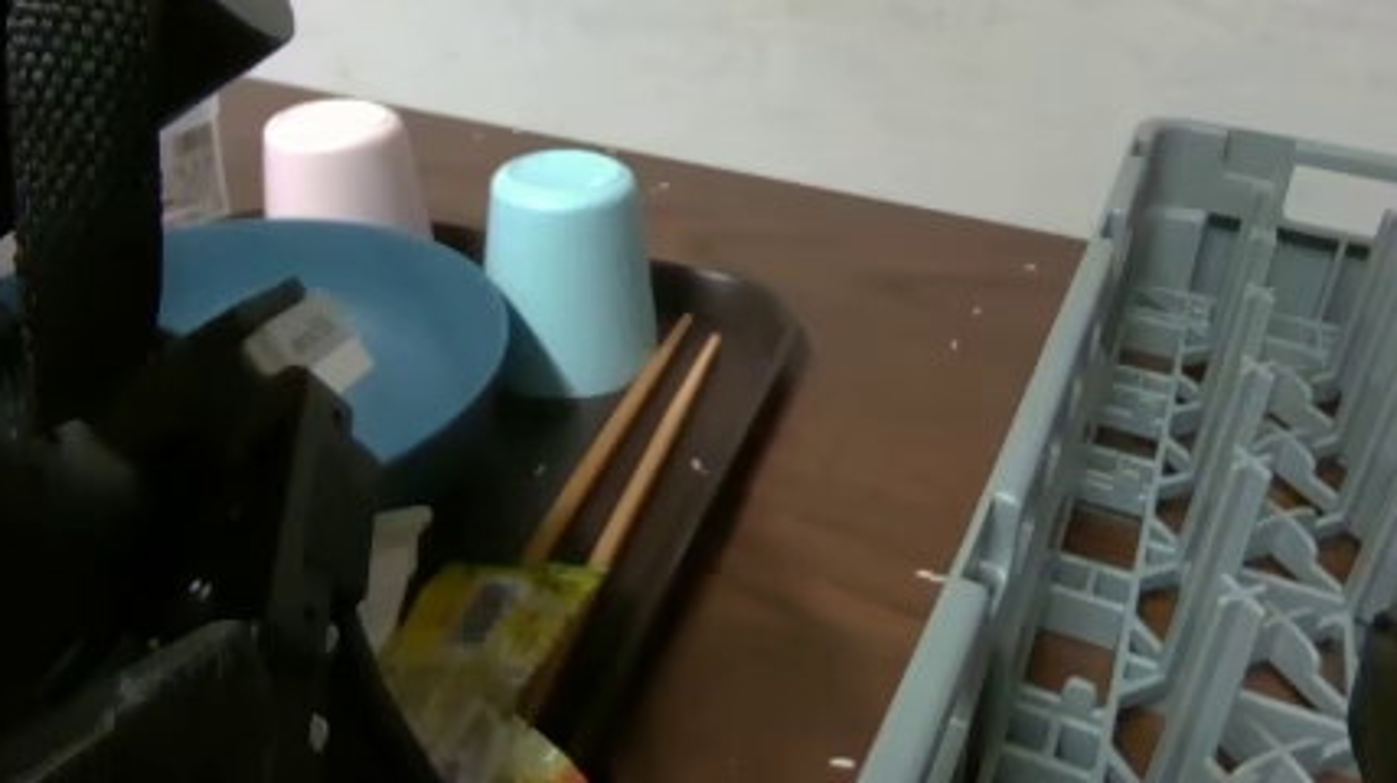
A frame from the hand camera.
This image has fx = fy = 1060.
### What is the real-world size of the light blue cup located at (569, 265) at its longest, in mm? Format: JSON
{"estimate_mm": 100}

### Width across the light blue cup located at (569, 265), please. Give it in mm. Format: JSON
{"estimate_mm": 60}

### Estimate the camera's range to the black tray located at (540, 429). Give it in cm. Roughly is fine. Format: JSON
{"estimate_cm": 41}

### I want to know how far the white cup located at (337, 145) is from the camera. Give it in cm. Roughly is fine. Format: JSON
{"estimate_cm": 44}

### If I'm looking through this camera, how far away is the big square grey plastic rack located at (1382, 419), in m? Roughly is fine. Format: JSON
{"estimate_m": 0.37}

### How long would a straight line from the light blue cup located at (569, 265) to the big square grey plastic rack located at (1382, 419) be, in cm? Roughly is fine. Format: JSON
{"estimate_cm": 30}

